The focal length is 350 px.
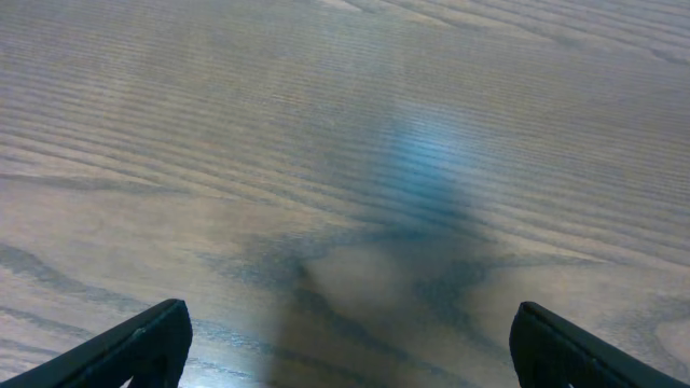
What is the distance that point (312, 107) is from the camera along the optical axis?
0.792 ft

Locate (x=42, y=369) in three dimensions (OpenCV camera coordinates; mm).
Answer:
(-52, 30, 59)

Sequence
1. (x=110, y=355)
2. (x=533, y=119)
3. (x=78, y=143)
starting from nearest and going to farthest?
(x=110, y=355) < (x=78, y=143) < (x=533, y=119)

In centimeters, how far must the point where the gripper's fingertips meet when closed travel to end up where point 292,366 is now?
9.8

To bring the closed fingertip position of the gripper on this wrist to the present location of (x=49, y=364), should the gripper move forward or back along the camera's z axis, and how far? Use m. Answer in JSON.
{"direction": "back", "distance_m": 0.035}

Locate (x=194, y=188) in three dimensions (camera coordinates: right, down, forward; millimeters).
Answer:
(-93, -4, 212)

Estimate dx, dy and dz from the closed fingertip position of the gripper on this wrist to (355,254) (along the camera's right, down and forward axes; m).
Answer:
(0.005, 0.000, 0.105)

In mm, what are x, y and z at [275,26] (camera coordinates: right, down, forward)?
(-56, -132, 272)

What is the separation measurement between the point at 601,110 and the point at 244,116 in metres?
0.26

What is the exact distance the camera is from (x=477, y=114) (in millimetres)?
246

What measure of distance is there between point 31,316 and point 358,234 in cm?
17.5

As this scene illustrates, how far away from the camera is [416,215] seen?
212 millimetres

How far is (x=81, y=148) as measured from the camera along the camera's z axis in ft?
0.72

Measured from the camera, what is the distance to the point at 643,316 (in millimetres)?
192

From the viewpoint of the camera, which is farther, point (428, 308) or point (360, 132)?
point (360, 132)

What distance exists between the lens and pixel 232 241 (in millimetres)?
199

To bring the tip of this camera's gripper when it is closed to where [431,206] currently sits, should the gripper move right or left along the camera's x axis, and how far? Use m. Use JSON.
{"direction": "right", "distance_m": 0.052}

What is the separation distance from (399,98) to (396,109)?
0.033 ft

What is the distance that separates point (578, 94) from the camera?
259 mm

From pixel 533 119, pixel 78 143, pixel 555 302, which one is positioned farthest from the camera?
pixel 533 119

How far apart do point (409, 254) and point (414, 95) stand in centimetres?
11.7

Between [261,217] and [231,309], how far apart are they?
0.176ft

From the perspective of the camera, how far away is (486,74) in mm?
262

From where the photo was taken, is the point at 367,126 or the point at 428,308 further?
the point at 367,126

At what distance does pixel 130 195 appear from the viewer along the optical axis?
208 millimetres

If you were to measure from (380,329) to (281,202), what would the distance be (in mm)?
91

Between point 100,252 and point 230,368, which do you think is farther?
point 100,252
